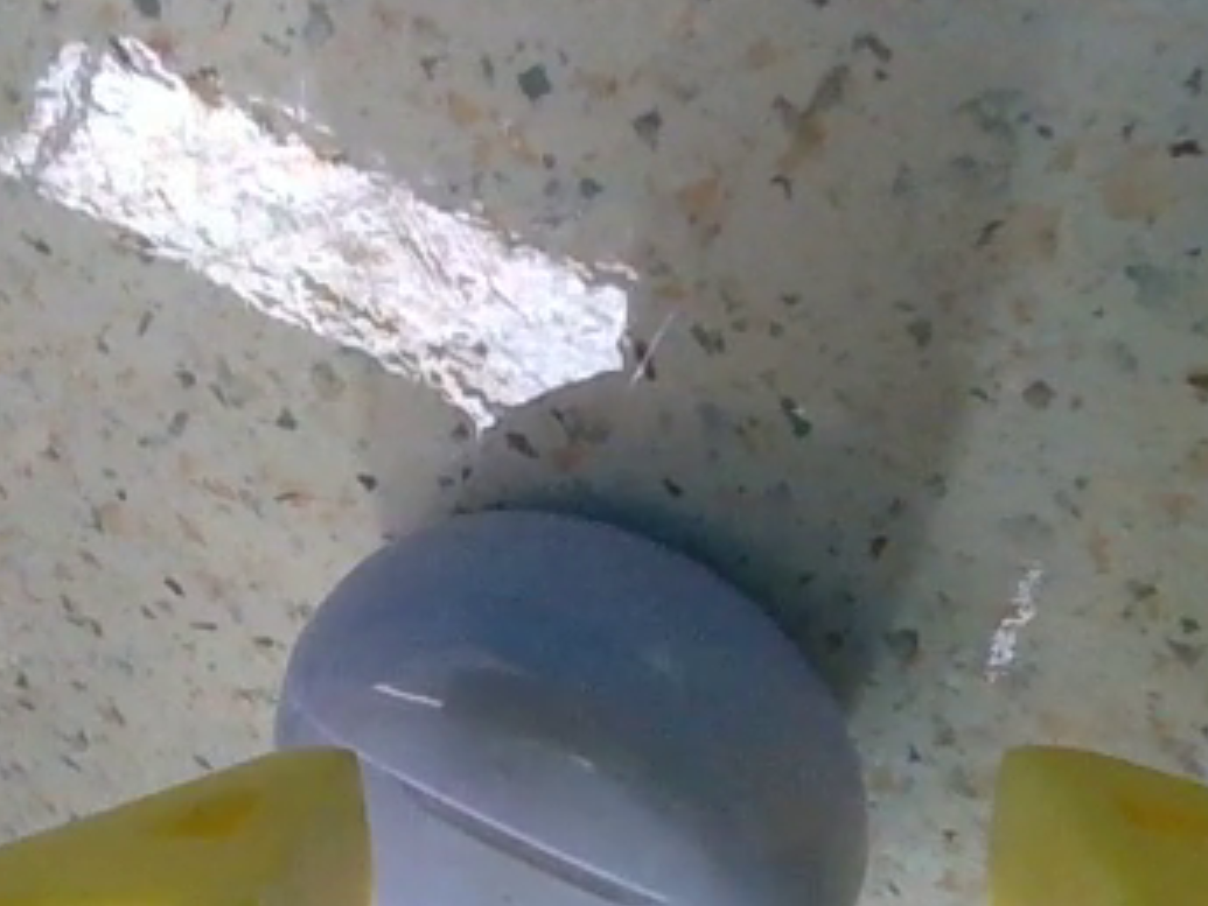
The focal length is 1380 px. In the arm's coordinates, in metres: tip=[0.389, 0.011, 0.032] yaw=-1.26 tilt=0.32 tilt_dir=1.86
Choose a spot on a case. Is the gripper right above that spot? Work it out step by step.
Case: at (572, 781)
Where the gripper would land: (681, 802)
Error right in the image ≈ -0.009 m
Error up in the image ≈ 0.000 m
Image right, in the arm's axes = (cos(yaw), sin(yaw)) = (cos(-1.26), sin(-1.26)) = (0.306, -0.952)
Image up, in the arm's axes = (-sin(yaw), cos(yaw)) = (0.952, 0.306)
Move = error right × image right + error up × image up = -0.009 × (0.306, -0.952) + 0.000 × (0.952, 0.306) = (-0.003, 0.009) m
Goal = tip + move = (0.389, 0.011) + (-0.003, 0.009) = (0.386, 0.020) m
Distance to move = √((-0.003)² + 0.009²) = 0.009 m
Lined up (within 0.02 m)? 0.009 < 0.02, so yes
